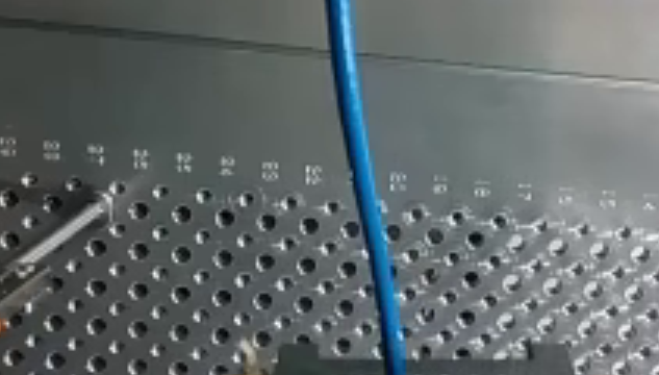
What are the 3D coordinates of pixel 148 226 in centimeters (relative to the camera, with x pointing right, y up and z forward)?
(-8.5, -1.9, 45.4)

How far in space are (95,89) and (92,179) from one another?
42mm

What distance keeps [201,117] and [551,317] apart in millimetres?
192

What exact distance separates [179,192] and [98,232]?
44 millimetres

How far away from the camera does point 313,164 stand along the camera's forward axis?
0.443 meters

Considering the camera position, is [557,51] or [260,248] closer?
[557,51]

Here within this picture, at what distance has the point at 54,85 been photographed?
44.4 centimetres

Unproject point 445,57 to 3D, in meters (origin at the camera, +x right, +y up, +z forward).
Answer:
(0.052, 0.058, 0.428)

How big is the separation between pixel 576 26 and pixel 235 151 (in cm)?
16.5

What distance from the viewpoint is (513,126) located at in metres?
0.432

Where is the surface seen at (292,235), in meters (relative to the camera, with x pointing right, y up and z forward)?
(-0.018, -0.023, 0.451)

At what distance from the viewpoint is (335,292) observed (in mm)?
455

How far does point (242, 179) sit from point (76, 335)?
0.115 meters

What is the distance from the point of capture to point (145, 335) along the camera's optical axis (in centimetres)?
46.7

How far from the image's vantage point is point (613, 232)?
43.9 centimetres

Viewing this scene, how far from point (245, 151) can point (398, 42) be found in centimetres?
8.7

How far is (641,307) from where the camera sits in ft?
1.462

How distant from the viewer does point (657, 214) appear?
43.5cm

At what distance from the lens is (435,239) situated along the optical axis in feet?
1.479
